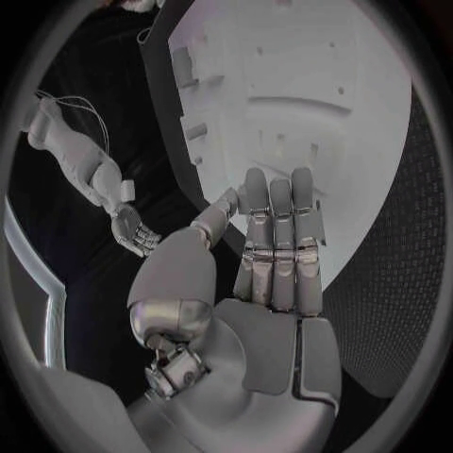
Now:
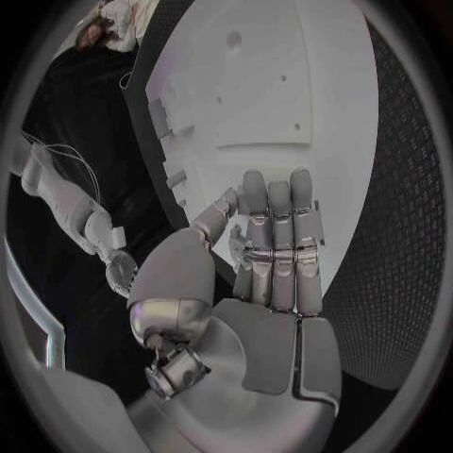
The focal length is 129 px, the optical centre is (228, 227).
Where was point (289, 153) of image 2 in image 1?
[327, 116]
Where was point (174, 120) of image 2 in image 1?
[201, 69]
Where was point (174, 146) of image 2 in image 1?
[196, 98]
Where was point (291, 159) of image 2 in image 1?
[328, 122]
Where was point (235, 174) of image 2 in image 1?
[265, 129]
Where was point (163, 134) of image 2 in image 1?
[186, 84]
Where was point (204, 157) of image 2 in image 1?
[231, 110]
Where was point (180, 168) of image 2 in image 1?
[201, 121]
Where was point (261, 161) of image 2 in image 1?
[297, 120]
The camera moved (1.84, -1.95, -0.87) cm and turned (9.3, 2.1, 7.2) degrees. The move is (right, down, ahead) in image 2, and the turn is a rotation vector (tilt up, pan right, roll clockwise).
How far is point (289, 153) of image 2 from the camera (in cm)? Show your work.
Same point in image 1: (327, 116)
Lens distortion: too large to triangulate
Depth by eye ≈ 9.3 cm
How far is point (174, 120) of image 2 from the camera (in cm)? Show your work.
Same point in image 1: (201, 69)
Lens distortion: too large to triangulate
Depth by eye ≈ 14.5 cm
